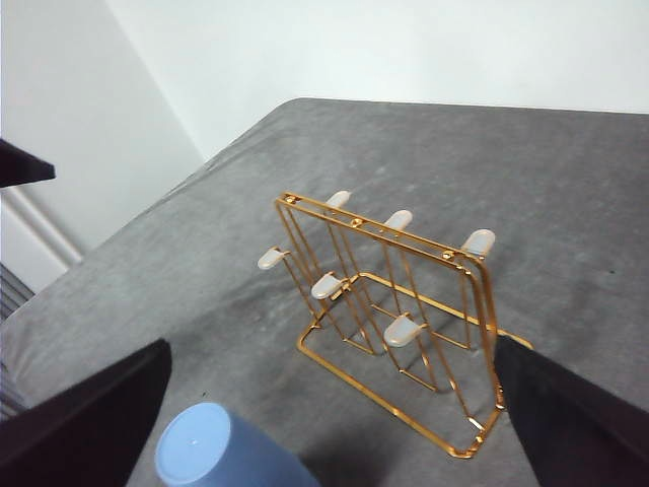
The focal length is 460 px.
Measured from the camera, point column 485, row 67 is 73.9 cm away.
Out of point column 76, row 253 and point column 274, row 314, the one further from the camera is point column 76, row 253.
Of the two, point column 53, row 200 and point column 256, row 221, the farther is point column 53, row 200.
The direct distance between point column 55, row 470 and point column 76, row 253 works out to 151.0 cm.
